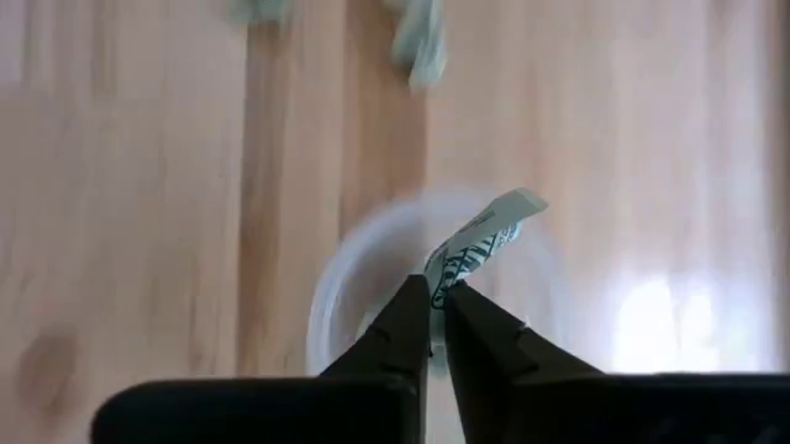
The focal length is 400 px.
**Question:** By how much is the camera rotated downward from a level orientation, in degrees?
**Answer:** 71

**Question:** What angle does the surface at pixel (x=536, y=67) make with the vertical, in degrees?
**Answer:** 90

